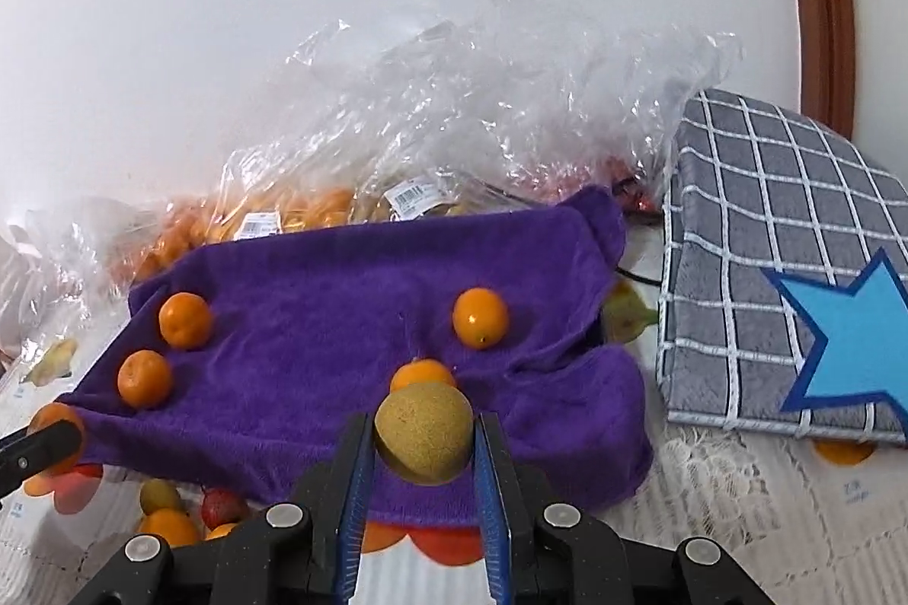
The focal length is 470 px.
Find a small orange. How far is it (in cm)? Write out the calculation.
Pixel: (479, 316)
Opposite edges: (481, 288), (481, 348)
Apparent size = 348 - 288 = 60 px
Actual size ≈ 3.4 cm
Depth = focal length · actual size / apparent size = 470 · 3.4 / 60 = 26.6 cm
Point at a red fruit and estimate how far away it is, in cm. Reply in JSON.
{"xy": [221, 505], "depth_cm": 19.2}
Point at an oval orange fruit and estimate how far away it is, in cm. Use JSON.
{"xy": [145, 378], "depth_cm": 26.7}
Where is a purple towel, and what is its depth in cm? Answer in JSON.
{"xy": [318, 316], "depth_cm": 32.8}
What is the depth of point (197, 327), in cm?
31.3
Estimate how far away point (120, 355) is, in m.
0.30
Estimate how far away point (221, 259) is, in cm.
38.9
